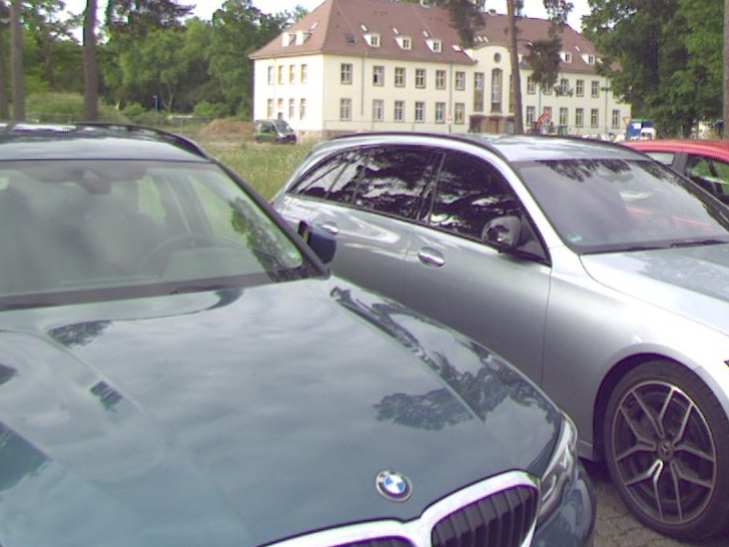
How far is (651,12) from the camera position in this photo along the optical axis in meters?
71.7

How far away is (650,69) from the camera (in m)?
73.7

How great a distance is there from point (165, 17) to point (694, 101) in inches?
1598

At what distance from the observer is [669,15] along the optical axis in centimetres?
7462

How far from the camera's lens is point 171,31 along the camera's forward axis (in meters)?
47.5

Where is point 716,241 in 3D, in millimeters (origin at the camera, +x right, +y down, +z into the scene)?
(1670, -133, 4567)

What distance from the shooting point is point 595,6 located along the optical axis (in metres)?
75.1

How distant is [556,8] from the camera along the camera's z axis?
57.7 meters

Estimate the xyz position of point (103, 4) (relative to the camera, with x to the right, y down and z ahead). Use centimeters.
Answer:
(-1205, -1213, 4719)

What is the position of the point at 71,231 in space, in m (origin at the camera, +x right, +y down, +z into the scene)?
(-1.21, -0.18, 4.37)

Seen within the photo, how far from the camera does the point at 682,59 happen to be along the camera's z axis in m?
71.6

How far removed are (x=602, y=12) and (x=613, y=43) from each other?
155 inches

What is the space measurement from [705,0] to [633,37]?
23.9m

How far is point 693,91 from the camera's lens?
7246cm

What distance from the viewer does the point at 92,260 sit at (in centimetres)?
439
